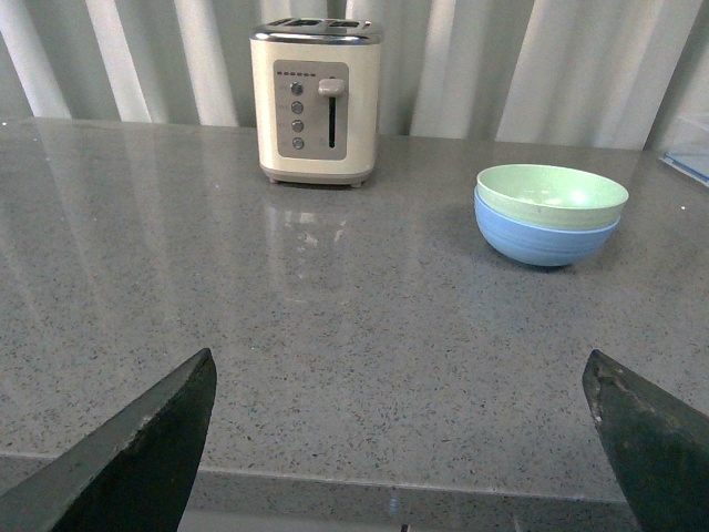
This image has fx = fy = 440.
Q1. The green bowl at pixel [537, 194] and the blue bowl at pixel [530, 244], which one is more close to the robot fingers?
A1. Go with the blue bowl.

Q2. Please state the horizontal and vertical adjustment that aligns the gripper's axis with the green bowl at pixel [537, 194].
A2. You'd move 18.8 cm right and 9.4 cm down.

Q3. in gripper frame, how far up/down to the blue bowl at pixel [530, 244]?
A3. It's 10.1 cm down in the gripper's frame.

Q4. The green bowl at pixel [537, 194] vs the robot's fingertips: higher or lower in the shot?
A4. In the shot, the green bowl at pixel [537, 194] appears higher than the robot's fingertips.

